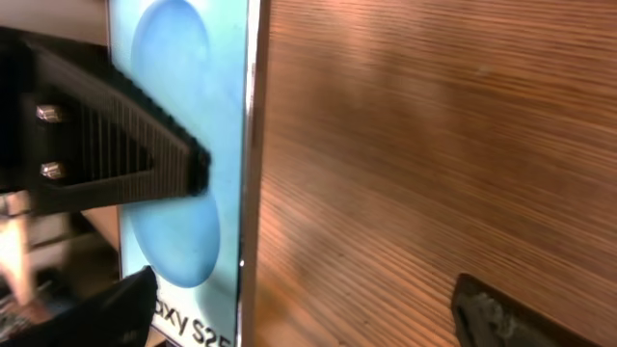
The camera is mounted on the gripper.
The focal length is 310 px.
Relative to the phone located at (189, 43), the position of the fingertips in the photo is lower.
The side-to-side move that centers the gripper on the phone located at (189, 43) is 3.2 cm to the left.
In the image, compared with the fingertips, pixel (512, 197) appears higher.
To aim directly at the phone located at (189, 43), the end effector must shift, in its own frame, up.
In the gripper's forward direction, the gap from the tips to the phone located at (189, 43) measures 2.1 cm.
